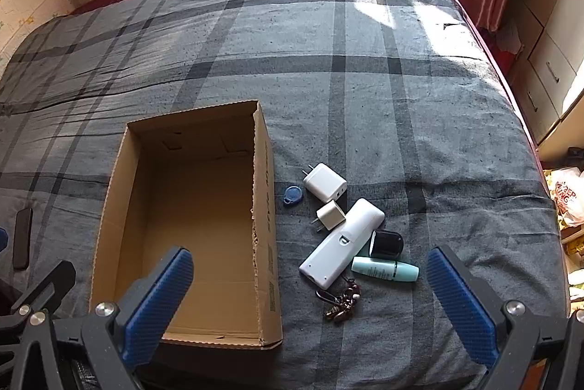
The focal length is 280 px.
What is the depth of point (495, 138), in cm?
42.6
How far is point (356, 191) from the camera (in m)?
0.409
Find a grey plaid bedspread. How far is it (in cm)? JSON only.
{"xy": [363, 86], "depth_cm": 51.7}
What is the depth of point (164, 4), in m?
0.764
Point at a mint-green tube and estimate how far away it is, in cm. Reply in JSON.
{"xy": [384, 269], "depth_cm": 33.1}
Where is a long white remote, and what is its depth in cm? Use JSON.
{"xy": [341, 242], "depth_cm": 35.9}
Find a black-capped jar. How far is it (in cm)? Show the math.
Position in the image: (387, 242)
Edge pixels: (384, 259), (389, 230)
Apparent size = √((389 − 384)² + (259 − 230)²) = 29 px
Physical size ≈ 3.7 cm
Distance from the camera = focal length × physical size / apparent size = 280 × 3.7 / 29 = 35.7 cm
